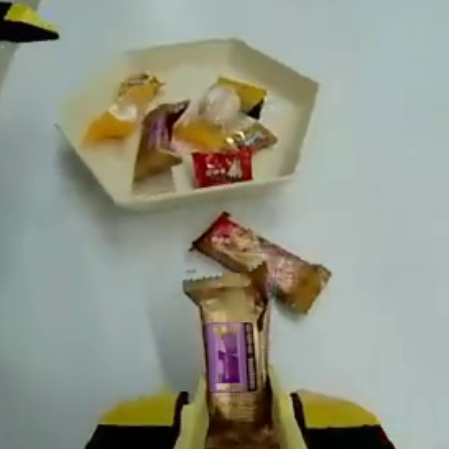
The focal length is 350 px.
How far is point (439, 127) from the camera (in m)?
0.318
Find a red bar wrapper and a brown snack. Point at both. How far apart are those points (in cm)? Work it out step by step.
Red bar wrapper: at (227, 166), depth ≈ 24.1 cm
Brown snack: at (236, 245), depth ≈ 21.9 cm
Difference in the image plane ≈ 5.5 cm
Depth difference = 24.1 - 21.9 = 2.2 cm
Total distance = √(difference in the image plane² + depth difference²) = √(5.5² + 2.2²) = 5.9 cm
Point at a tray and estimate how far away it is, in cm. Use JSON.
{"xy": [188, 68], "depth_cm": 31.9}
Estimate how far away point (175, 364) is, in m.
0.194
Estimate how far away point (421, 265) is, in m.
0.233
